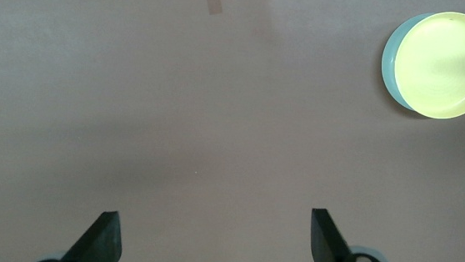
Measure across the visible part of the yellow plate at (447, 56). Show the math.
Actual size ≈ 18.4 cm
Opposite edges: (446, 12), (446, 118)
Size in pixels = 118 − 12 = 106 px
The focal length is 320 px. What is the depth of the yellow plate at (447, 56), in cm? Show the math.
Depth = focal length × actual size ÷ size in pixels = 320 × 18.4 ÷ 106 = 55.5 cm
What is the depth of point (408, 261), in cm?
64.1
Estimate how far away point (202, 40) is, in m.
0.574
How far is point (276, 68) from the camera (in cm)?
58.4
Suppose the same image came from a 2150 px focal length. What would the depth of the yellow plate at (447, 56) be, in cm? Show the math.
Depth = focal length × actual size ÷ size in pixels = 2150 × 18.4 ÷ 106 = 373.2 cm
